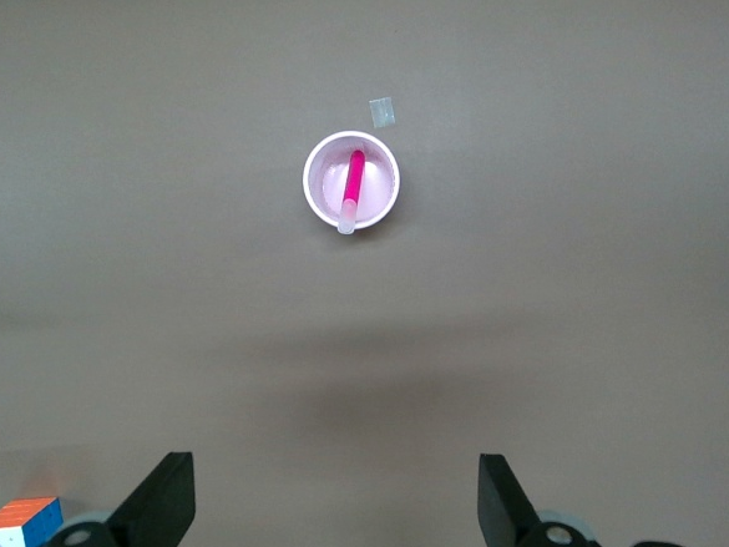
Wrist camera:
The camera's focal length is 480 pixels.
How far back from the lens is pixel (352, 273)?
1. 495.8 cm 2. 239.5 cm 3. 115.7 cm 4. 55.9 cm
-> 4
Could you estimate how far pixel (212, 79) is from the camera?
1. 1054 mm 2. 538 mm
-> 2
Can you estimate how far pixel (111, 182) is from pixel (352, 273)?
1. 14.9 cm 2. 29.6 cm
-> 2
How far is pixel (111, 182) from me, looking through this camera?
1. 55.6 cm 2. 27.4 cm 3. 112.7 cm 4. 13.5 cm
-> 1
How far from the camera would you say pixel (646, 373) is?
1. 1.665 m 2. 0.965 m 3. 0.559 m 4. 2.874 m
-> 3
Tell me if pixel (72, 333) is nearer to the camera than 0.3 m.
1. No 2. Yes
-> 1
